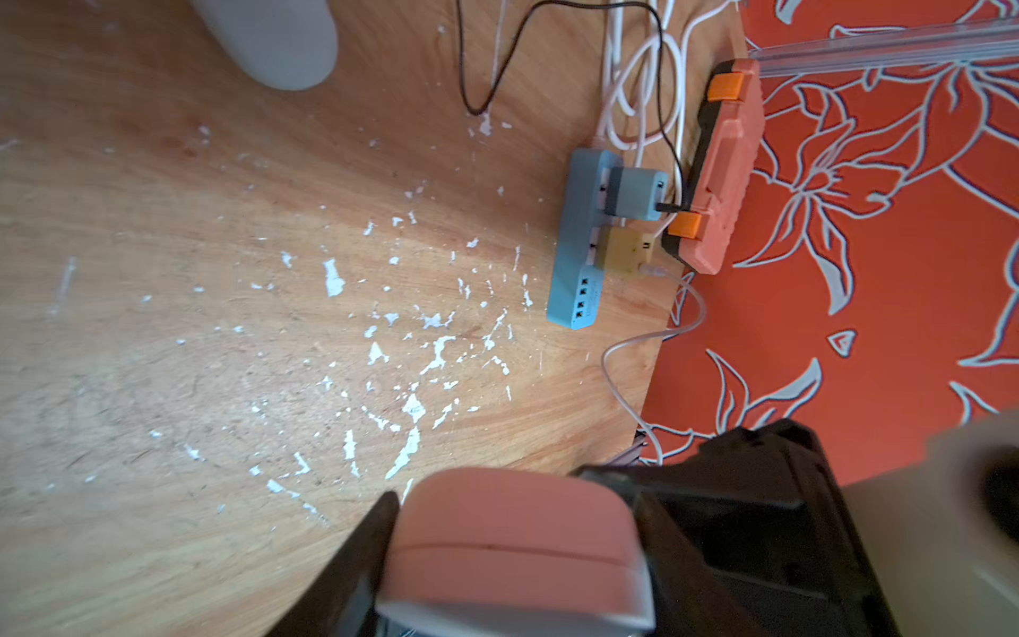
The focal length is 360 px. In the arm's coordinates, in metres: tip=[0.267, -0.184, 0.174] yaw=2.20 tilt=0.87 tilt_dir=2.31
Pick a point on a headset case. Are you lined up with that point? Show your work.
Headset case: at (513, 546)
Going straight down, the gripper lands at: (291, 333)
Error right in the image: about -0.018 m (measured in the arm's xy plane; from this camera angle, the point appears right of the landing spot)
Error up in the image: about 0.019 m (measured in the arm's xy plane; from this camera angle, the point appears below the landing spot)
Image right, in the arm's axes = (cos(yaw), sin(yaw)) = (cos(2.20), sin(2.20)) = (-0.589, 0.808)
Image up, in the arm's axes = (-sin(yaw), cos(yaw)) = (-0.808, -0.589)
Move = error right * image right + error up * image up = -0.018 * (-0.589, 0.808) + 0.019 * (-0.808, -0.589) = (-0.005, -0.026) m
New position = tip + move = (0.267, -0.184) + (-0.005, -0.026) = (0.262, -0.210) m
Distance to move = sqrt((-0.005)^2 + (-0.026)^2) = 0.026 m
Lined up (within 0.02 m)? 0.026 >= 0.02, so no
